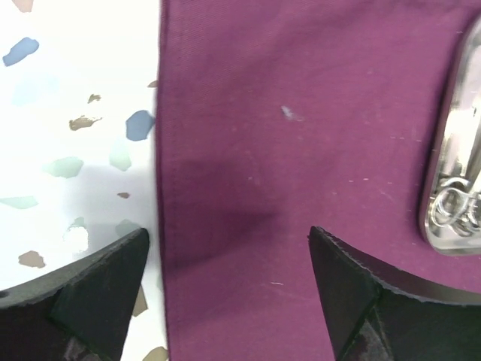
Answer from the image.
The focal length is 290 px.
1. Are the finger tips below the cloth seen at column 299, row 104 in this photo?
yes
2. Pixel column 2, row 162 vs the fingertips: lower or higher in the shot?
higher
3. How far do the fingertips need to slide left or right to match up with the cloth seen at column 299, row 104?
right by 3.8 cm
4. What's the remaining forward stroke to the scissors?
4.7 cm
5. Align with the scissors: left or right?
right
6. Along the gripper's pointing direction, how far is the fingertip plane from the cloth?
5.7 cm
